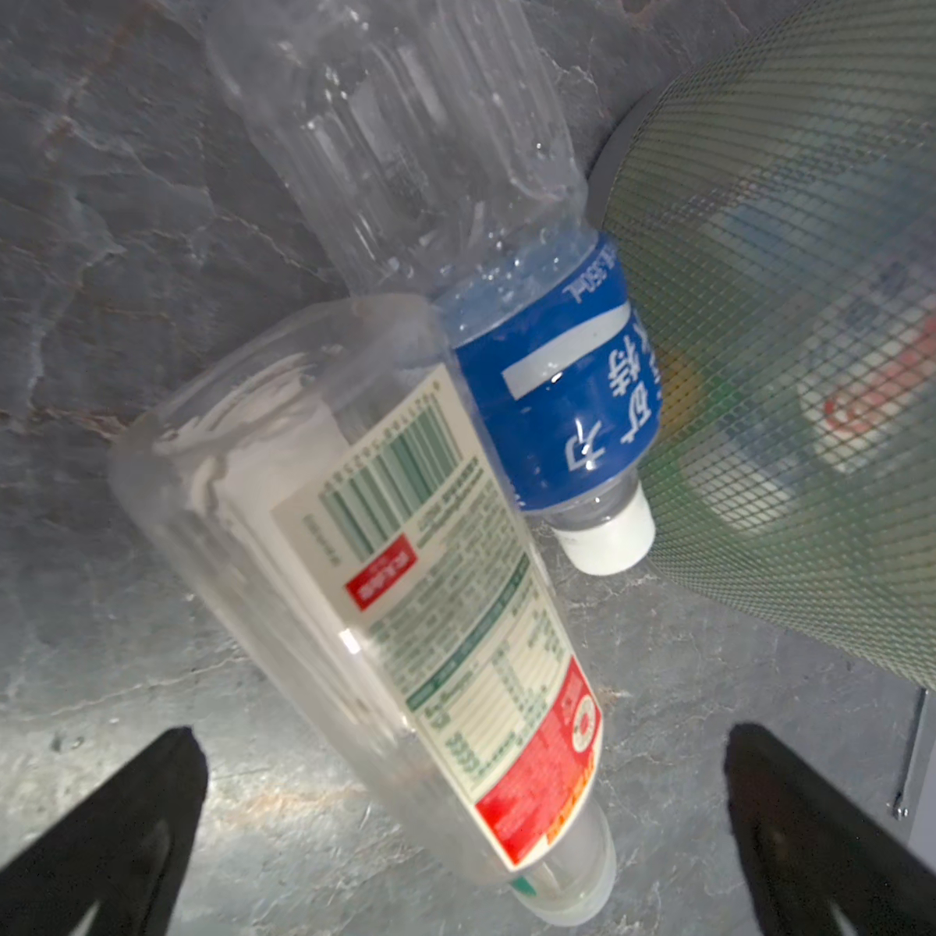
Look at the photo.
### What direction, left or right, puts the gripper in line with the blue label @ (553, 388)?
Should be right.

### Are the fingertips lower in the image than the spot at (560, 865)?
No.

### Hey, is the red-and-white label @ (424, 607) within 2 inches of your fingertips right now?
yes

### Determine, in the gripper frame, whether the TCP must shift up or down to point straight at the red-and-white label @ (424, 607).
It's up in the gripper's frame.

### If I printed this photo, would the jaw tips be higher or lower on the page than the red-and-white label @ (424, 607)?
The jaw tips are lower in the photo.

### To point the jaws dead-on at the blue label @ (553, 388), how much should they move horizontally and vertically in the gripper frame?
Move the gripper 0.9 inches to the right and 1.9 inches up.

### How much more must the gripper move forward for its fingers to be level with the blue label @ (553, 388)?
Roughly 1.9 inches.

